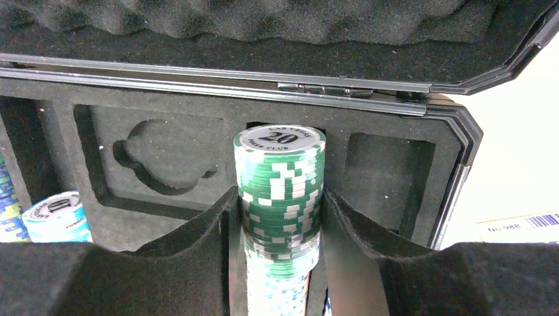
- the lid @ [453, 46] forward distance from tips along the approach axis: 29 mm
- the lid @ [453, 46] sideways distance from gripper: right 71 mm
